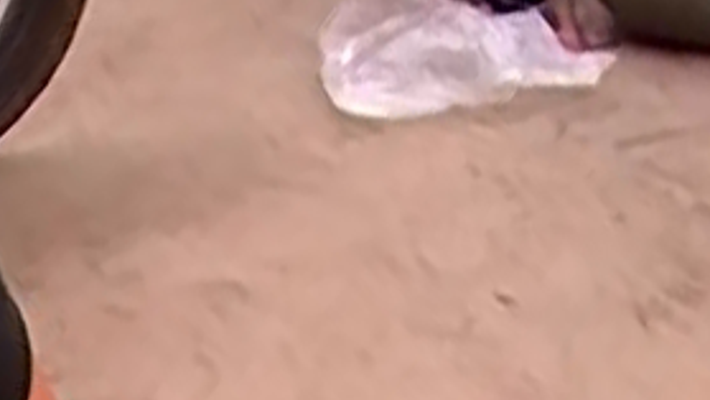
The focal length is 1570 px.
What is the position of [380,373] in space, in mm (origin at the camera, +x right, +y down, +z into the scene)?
(15, 103, 931)

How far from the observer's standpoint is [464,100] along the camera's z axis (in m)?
1.27

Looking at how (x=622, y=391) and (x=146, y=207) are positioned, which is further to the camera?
(x=146, y=207)

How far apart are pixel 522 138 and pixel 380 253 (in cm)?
19.7

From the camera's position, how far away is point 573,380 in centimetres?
89.5

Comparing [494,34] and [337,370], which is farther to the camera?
[494,34]

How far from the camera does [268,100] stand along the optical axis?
1.35m

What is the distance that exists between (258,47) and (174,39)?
0.14 metres

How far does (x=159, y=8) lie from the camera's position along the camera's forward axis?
1.67 metres

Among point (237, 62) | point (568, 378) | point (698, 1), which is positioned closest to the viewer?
point (568, 378)

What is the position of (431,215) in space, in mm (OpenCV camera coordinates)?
(54, 11, 1108)

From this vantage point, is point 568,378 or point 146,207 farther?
point 146,207

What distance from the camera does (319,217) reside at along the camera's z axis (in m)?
1.12

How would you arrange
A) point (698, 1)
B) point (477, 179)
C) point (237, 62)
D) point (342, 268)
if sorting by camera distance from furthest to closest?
1. point (237, 62)
2. point (698, 1)
3. point (477, 179)
4. point (342, 268)

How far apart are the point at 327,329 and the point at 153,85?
595mm

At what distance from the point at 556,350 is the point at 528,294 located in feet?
0.36

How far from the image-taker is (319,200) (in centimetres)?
114.3

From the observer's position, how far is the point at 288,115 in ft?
4.30

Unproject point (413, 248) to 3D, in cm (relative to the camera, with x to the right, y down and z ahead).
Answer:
(4.0, 3.3, 106.6)

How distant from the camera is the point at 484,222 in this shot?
111.7 cm

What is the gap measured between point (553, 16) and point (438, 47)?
0.15 meters

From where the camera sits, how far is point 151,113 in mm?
1425

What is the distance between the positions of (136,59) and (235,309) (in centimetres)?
62.3
